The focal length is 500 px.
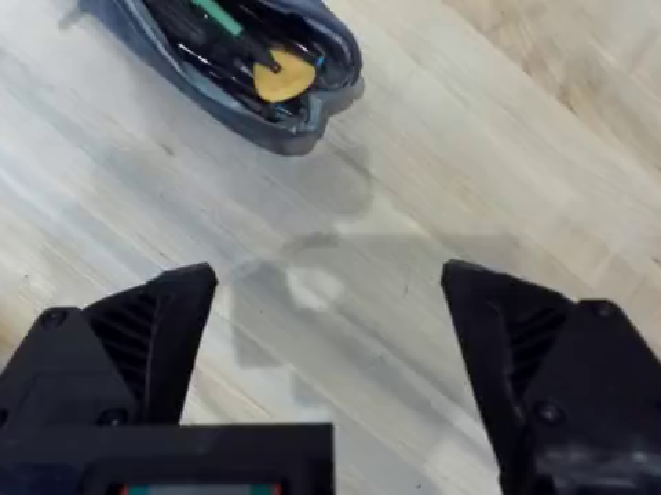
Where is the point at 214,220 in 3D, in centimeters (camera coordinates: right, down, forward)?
(-8.5, -2.0, 36.8)

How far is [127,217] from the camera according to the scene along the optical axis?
1.198ft

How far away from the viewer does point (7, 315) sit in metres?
0.365

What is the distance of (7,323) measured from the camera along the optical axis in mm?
365

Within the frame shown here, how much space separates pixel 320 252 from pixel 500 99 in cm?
17.5

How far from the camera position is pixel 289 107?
335 millimetres

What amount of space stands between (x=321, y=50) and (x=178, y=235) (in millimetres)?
165

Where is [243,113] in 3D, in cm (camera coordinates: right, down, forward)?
(-6.0, -9.2, 34.2)

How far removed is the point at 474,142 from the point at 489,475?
0.832 ft

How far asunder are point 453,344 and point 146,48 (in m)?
0.313

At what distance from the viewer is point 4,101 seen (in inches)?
14.03

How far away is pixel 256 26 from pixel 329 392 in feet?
0.863

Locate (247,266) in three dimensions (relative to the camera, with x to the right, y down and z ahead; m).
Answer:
(-0.061, 0.014, 0.371)

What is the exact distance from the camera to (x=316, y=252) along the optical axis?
37.3 centimetres

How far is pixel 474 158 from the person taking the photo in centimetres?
37.4

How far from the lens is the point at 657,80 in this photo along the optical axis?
14.83 inches

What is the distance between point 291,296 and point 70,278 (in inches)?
6.34

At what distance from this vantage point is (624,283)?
384 millimetres
